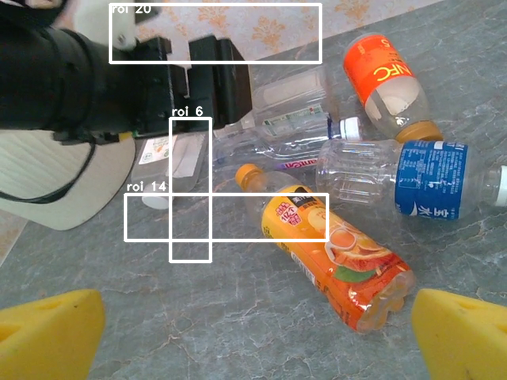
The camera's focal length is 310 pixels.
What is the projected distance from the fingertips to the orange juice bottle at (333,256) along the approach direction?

approximately 0.119 m

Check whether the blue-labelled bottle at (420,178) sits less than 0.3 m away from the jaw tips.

yep

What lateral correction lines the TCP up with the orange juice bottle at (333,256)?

0.057 m right

